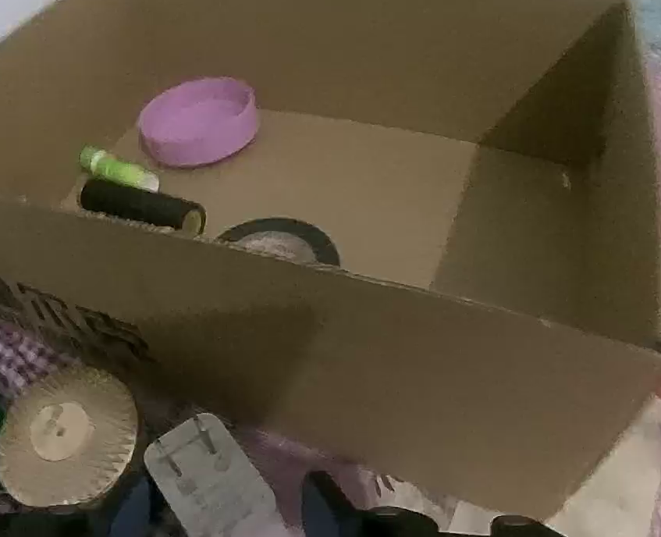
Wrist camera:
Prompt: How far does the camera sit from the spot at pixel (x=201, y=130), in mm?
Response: 338 millimetres.

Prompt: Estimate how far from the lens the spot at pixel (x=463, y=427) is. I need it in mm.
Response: 149 millimetres.

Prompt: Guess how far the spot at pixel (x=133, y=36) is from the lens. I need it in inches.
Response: 13.8 inches.

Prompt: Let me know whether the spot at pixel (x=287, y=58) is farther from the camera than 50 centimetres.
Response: No.

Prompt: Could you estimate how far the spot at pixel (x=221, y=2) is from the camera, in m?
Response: 0.315 metres.

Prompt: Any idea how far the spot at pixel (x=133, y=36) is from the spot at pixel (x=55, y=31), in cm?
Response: 7.0 centimetres.

